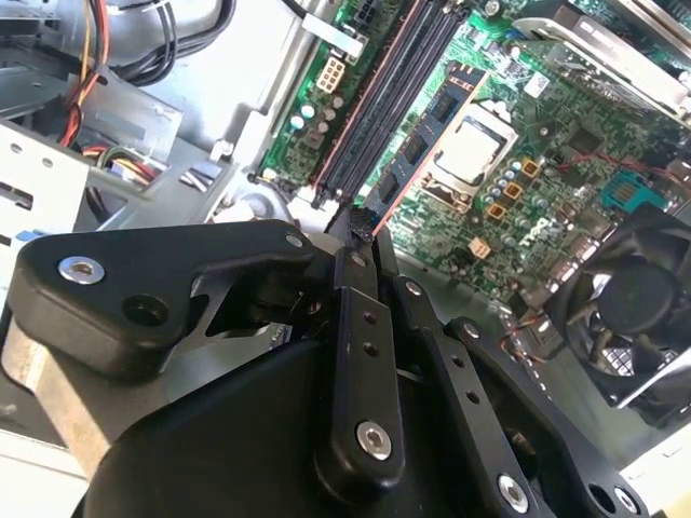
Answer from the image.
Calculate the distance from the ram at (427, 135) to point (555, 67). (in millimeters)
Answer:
153 mm
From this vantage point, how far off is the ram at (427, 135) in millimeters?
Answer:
146 mm
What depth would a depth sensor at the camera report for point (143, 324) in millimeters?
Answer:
68 mm
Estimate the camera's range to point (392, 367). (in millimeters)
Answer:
81 mm
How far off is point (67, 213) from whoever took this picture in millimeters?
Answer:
156 mm
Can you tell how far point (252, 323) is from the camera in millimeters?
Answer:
108 mm
